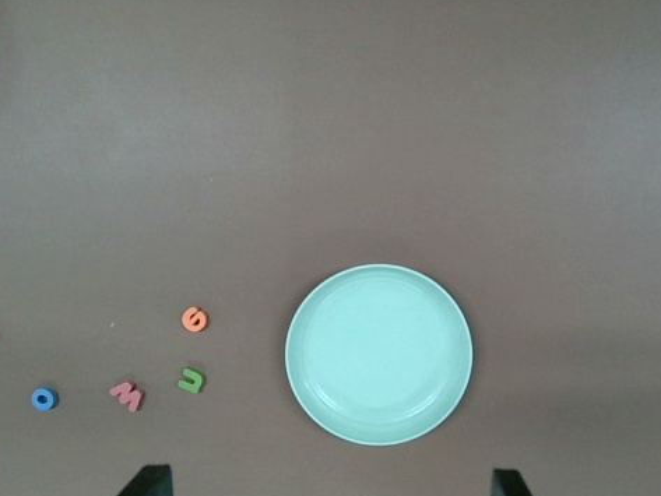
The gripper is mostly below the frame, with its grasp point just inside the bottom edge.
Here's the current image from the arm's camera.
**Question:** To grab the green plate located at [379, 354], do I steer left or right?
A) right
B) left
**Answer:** A) right

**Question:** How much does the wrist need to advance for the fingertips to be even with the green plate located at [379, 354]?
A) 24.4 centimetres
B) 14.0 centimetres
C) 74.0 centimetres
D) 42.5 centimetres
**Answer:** D) 42.5 centimetres

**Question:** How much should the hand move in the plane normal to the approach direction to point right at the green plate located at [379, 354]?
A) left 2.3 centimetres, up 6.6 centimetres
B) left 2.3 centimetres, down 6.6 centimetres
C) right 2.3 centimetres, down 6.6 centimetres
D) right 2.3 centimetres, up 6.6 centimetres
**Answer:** C) right 2.3 centimetres, down 6.6 centimetres

